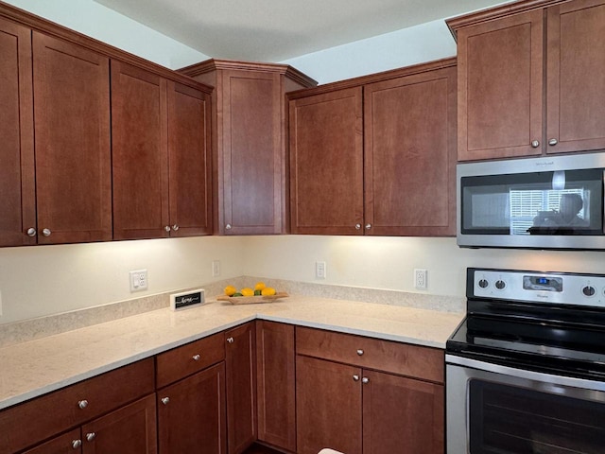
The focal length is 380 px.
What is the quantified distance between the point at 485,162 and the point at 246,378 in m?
1.73

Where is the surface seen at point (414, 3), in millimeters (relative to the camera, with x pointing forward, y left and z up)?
(2084, -613, 1224)

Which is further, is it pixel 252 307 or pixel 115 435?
pixel 252 307

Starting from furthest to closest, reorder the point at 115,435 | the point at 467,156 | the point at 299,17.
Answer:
the point at 299,17 > the point at 467,156 > the point at 115,435

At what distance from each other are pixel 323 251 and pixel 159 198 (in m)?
1.18

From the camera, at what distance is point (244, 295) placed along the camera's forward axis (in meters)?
2.58

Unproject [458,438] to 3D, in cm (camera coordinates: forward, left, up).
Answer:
(163, -67, -91)

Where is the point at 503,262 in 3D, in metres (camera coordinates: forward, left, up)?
(2.06, -1.09, -0.19)

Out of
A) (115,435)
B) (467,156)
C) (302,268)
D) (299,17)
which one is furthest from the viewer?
(302,268)

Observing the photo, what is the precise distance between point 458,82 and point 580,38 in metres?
0.48

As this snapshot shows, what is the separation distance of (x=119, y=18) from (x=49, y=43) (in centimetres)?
75

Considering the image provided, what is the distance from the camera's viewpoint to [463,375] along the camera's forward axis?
5.31 ft

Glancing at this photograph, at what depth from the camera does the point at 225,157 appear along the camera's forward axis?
7.60 feet

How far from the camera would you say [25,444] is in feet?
4.14

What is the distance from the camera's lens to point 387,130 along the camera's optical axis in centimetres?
210

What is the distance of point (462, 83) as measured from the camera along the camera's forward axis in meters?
1.82

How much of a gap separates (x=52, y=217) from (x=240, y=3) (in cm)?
144

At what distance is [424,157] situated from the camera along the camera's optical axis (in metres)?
2.00

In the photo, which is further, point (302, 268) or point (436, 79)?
point (302, 268)

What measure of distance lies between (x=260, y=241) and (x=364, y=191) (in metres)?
1.12

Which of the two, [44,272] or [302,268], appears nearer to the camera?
[44,272]

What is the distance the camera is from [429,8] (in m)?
2.15

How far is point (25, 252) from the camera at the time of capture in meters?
1.77
